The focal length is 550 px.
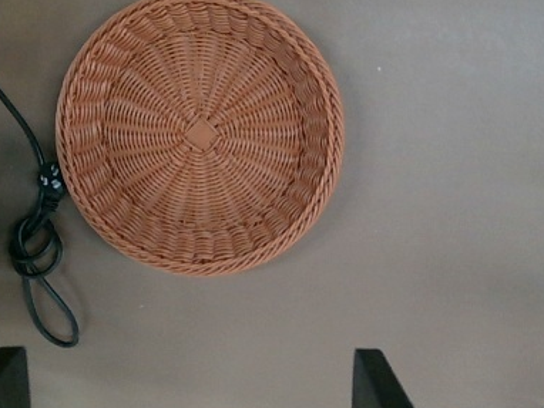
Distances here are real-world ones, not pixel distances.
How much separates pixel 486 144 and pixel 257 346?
0.349 meters

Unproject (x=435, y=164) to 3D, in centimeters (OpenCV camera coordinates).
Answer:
(17.9, -4.5, 62.0)

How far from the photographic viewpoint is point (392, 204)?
630mm

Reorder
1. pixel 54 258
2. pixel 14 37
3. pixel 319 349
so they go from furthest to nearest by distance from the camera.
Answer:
pixel 319 349, pixel 54 258, pixel 14 37

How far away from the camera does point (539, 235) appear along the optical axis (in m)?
0.642

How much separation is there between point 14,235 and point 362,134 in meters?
0.407

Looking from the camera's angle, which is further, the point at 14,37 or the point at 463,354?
the point at 463,354

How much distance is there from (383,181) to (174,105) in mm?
245

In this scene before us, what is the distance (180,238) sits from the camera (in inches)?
23.84

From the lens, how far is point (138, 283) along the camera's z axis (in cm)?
64.8

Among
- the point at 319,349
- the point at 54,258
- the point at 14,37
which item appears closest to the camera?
the point at 14,37

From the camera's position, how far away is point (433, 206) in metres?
0.631

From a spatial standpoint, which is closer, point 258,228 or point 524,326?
point 258,228

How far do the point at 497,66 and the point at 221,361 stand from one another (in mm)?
459

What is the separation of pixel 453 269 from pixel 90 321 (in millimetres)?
432

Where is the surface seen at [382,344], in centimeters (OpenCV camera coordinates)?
(13.0, 16.6, 67.1)

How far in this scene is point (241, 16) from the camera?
533 mm

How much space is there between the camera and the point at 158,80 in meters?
0.577

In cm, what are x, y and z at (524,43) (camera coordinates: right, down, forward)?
(26.5, -17.0, 59.0)

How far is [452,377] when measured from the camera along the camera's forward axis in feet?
2.240

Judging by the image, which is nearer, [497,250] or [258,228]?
[258,228]

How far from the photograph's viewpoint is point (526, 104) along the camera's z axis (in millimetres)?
606

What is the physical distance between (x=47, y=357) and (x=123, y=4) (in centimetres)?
43.1
